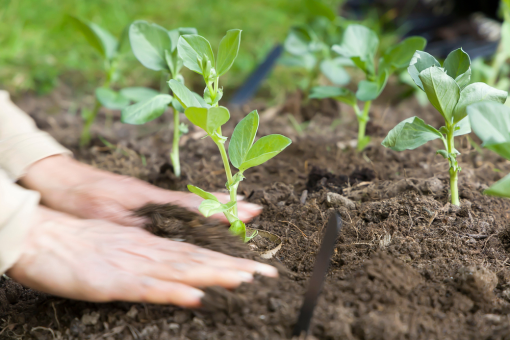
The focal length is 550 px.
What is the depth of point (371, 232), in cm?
44.0
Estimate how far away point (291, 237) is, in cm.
45.7
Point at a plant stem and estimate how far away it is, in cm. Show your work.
Location: (452, 165)
Edges: (449, 124), (455, 204)
Span in the image = √((455 − 449)² + (204 − 124)²) = 80 px
Actual span ≈ 6.5 cm
Distance = focal length × actual span ÷ span in the image = 550 × 6.5 ÷ 80 = 44.7 cm
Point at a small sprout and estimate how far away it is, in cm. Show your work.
Location: (217, 118)
Edges: (202, 37), (249, 239)
Span in the image = √((249 − 202)² + (239 − 37)²) = 207 px
Actual span ≈ 15.8 cm
Distance = focal length × actual span ÷ span in the image = 550 × 15.8 ÷ 207 = 42.0 cm
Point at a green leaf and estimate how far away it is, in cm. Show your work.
Location: (410, 134)
Edges: (381, 143), (435, 129)
Span in the image = √((435 − 381)² + (143 − 129)²) = 56 px
Actual span ≈ 4.5 cm
Distance = focal length × actual span ÷ span in the image = 550 × 4.5 ÷ 56 = 44.2 cm
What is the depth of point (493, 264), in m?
0.420
